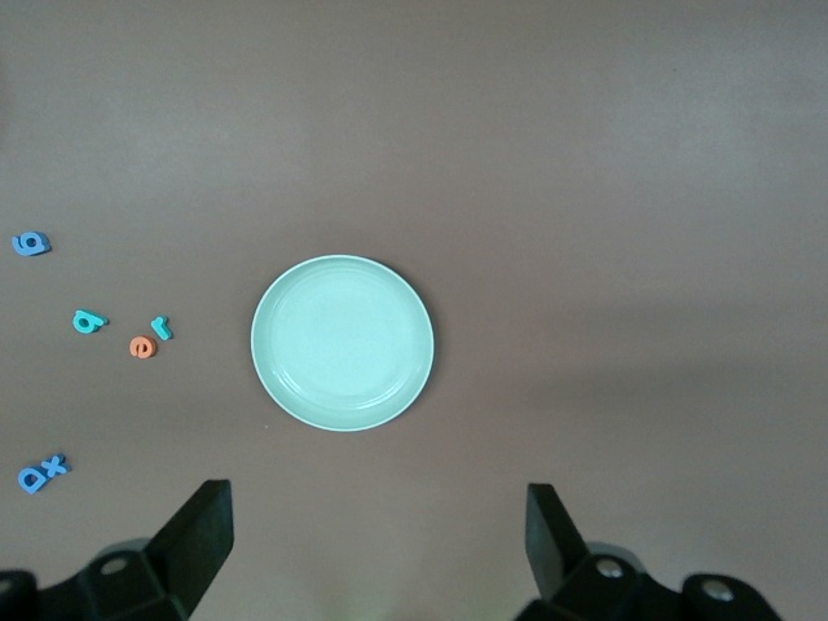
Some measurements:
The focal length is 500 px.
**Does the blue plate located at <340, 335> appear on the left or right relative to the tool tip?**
left

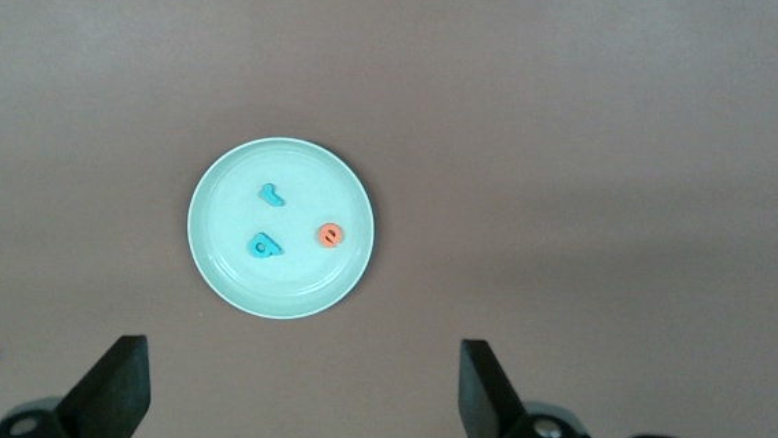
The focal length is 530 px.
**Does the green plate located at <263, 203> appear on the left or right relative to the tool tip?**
left

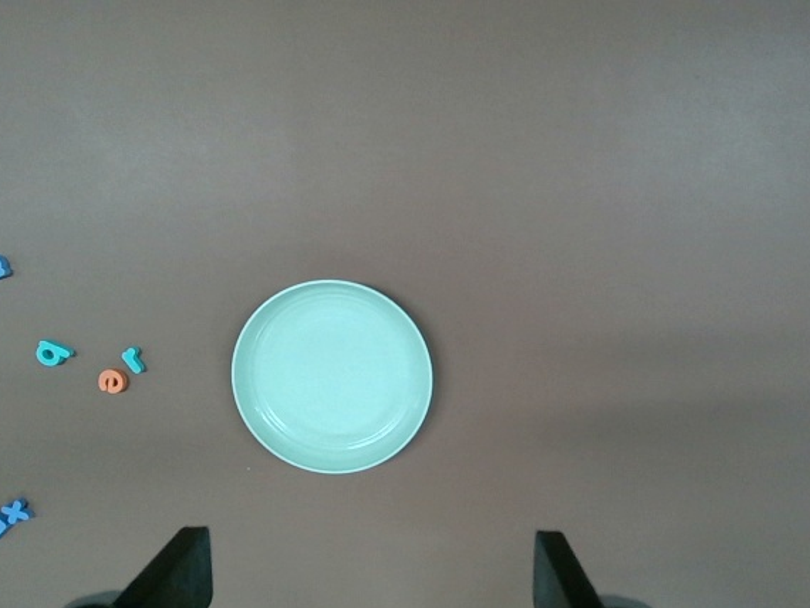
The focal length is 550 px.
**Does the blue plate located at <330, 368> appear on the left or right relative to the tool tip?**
left

